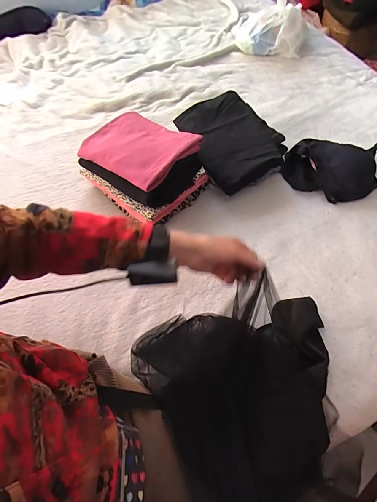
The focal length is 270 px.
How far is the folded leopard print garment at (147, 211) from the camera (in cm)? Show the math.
Endpoints: (82, 176), (209, 177)
True span: about 31.9 cm
Span in the image = sqrt((209 - 82)^2 + (177 - 176)^2) = 127 px
Distance from the camera = focal length * true span / span in the image = 270 * 31.9 / 127 = 67.8 cm
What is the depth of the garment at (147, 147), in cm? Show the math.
Endpoints: (78, 155), (202, 136)
True span: about 28.1 cm
Span in the image = sqrt((202 - 78)^2 + (155 - 136)^2) = 125 px
Distance from the camera = focal length * true span / span in the image = 270 * 28.1 / 125 = 60.7 cm
